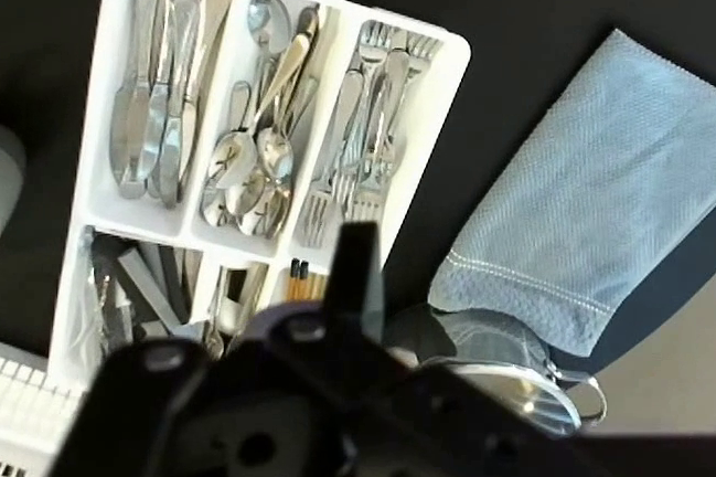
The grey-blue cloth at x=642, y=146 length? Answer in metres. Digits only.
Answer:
0.307
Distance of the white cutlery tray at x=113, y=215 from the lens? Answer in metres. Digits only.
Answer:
0.745
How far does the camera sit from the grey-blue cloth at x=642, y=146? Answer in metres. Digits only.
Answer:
0.779
